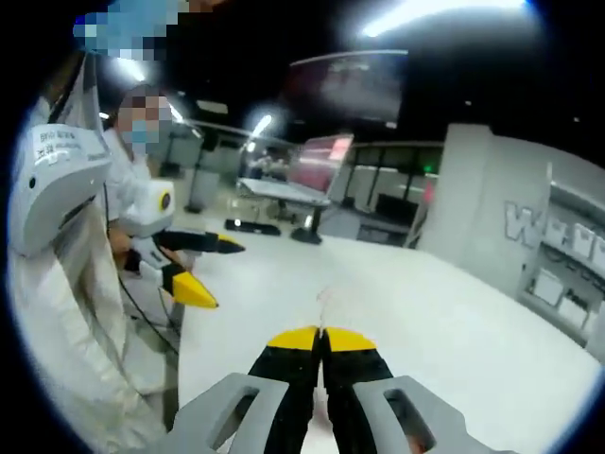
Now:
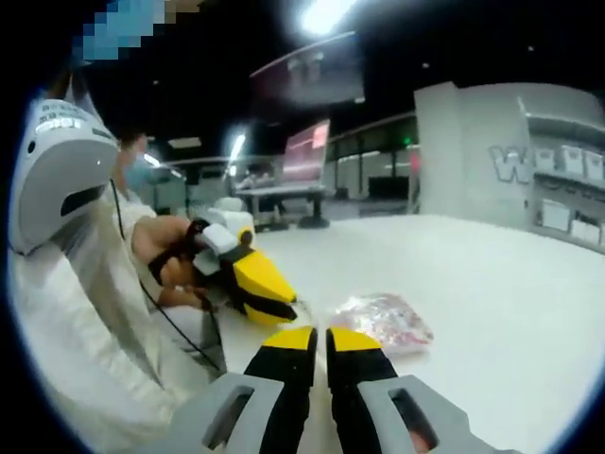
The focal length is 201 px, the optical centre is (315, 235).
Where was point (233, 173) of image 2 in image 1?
[250, 149]
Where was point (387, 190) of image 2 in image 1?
[393, 211]
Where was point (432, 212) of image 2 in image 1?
[430, 250]
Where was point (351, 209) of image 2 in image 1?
[353, 221]
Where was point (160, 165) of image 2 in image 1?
[182, 121]
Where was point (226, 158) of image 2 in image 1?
[248, 133]
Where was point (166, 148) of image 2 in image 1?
[193, 107]
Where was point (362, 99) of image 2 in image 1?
[393, 124]
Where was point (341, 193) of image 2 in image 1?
[348, 202]
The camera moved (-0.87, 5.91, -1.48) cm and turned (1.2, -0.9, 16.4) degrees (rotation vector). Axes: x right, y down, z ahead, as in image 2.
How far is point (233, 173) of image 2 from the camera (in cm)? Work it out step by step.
Match in image 1: (250, 149)
Lens distortion: too large to triangulate
Estimated depth ≈ 390.6 cm
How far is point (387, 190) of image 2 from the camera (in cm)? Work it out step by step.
Match in image 1: (393, 211)
Lens distortion: small
With the camera's turn undone = (393, 211) rotated by (-1.2, 0.9, -16.4) degrees = (387, 194)
Disparity in y = 194 - 190 = 4 px, too small to triangulate
Estimated depth ≈ 305.2 cm
